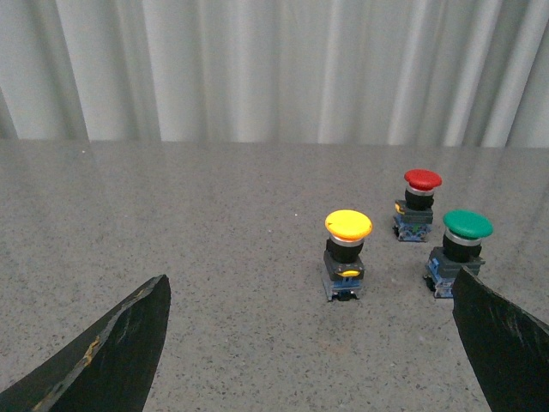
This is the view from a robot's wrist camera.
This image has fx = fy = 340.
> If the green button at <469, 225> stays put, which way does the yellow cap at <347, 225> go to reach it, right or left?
right
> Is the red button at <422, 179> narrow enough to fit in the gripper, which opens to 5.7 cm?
yes
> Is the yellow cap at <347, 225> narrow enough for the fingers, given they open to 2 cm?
no
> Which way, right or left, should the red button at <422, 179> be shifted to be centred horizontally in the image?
left
